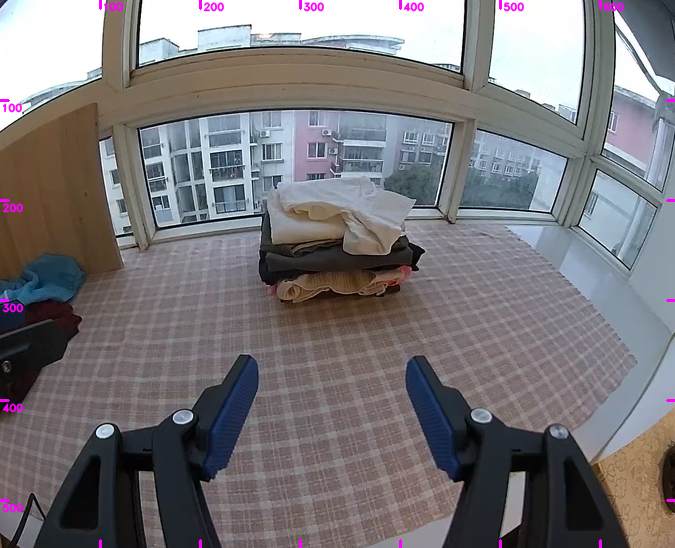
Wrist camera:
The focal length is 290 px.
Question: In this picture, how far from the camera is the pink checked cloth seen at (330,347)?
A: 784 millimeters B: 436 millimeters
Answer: B

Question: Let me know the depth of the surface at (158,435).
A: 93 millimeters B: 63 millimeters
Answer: B

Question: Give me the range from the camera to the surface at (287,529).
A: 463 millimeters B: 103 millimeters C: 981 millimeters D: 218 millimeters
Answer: D

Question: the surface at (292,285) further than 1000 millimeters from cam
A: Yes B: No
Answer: B

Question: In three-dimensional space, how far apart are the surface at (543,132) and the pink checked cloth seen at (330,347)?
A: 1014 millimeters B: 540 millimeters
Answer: A

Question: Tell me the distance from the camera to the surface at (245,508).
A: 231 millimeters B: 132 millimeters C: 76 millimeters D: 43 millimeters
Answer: A

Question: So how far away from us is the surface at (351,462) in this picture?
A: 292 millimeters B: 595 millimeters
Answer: A

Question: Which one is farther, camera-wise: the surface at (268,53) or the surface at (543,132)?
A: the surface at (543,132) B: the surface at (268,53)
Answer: A

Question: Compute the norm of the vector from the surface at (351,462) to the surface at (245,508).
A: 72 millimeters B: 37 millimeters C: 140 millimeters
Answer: C

